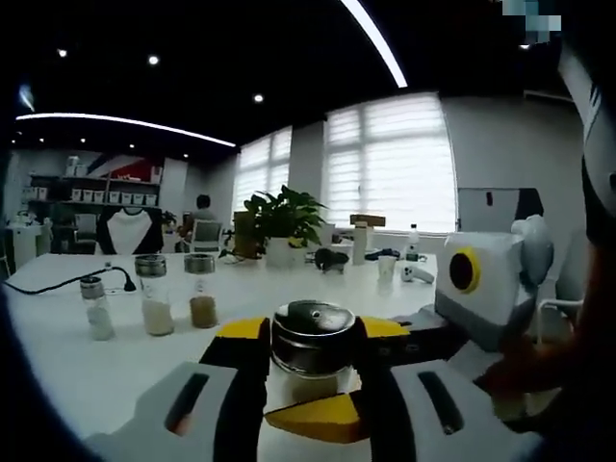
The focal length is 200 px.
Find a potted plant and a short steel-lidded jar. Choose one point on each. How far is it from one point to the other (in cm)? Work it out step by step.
Potted plant: at (287, 218), depth ≈ 87.2 cm
Short steel-lidded jar: at (311, 329), depth ≈ 9.2 cm
Gap across the image ≈ 14.9 cm
Depth gap = 87.2 - 9.2 = 78.0 cm
Distance = √(gap across the image² + depth gap²) = √(14.9² + 78.0²) = 79.4 cm
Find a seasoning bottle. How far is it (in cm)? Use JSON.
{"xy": [150, 267], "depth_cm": 21.6}
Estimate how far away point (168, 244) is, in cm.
230.4
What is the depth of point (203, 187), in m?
4.829
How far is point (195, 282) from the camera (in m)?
0.276
